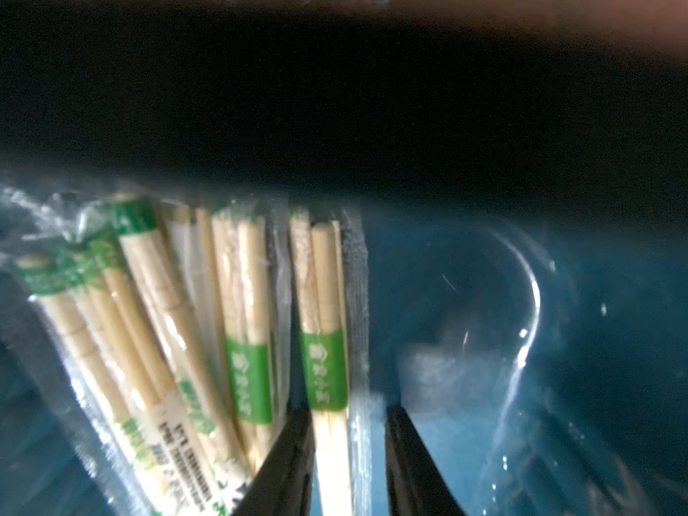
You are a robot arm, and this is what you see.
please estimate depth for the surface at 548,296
7.7 cm
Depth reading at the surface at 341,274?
7.7 cm
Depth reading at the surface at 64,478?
9.1 cm
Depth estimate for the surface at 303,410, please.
9.1 cm
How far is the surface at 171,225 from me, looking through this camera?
7.6 cm
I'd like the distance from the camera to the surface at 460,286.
7.7 cm
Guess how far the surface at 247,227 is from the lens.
7.3 cm
